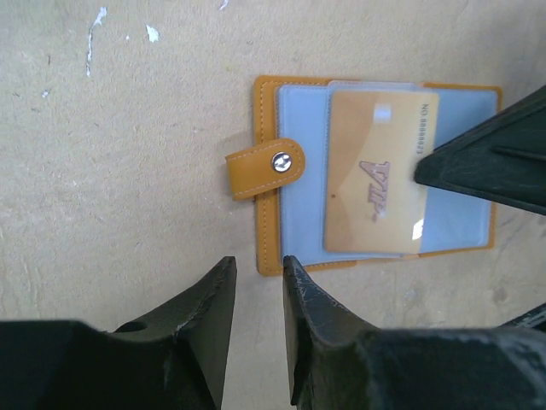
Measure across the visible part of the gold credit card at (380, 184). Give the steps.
Real span: about 8.6 cm
Opposite edges: (377, 251), (385, 91)
Apparent span = sqrt((385 - 377)^2 + (251 - 91)^2) = 160 px
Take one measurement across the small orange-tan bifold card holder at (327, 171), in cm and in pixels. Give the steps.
Real span: about 9.9 cm
Opposite edges: (357, 261), (365, 82)
Apparent span = sqrt((365 - 357)^2 + (261 - 82)^2) = 179 px
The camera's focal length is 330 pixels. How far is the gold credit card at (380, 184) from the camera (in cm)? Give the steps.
Depth = focal length * real span / apparent span = 330 * 8.6 / 160 = 17.7 cm
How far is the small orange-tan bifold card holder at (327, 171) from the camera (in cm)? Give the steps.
Depth = focal length * real span / apparent span = 330 * 9.9 / 179 = 18.3 cm
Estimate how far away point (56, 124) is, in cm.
14.4
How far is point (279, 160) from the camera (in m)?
0.15
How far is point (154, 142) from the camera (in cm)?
15.7
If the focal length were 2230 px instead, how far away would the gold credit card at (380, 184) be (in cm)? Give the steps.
Depth = focal length * real span / apparent span = 2230 * 8.6 / 160 = 119.9 cm
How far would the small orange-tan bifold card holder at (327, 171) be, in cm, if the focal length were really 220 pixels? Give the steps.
Depth = focal length * real span / apparent span = 220 * 9.9 / 179 = 12.2 cm
